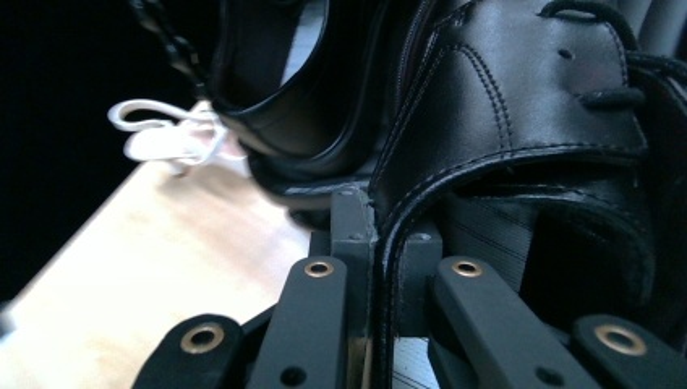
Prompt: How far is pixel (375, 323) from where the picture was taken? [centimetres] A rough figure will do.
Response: Depth: 9 cm.

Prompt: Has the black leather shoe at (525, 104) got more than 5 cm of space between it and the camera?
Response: yes

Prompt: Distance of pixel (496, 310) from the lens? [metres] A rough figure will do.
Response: Somewhere near 0.06 m.

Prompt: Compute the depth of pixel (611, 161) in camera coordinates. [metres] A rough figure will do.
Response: Depth: 0.08 m.

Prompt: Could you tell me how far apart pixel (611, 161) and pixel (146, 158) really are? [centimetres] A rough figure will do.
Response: roughly 44 cm

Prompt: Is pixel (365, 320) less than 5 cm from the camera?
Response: no

